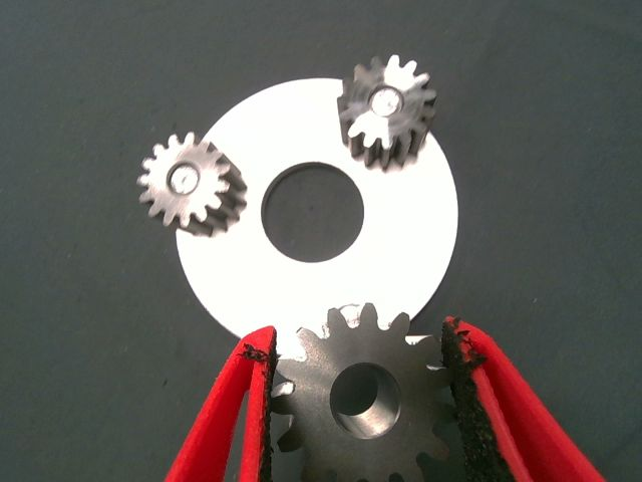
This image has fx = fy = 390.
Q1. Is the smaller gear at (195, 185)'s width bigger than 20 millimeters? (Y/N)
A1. Y.

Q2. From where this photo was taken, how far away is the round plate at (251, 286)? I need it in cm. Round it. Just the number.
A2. 18

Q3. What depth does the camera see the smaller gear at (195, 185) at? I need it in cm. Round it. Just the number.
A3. 16

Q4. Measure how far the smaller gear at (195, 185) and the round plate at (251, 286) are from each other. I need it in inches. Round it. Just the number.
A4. 2

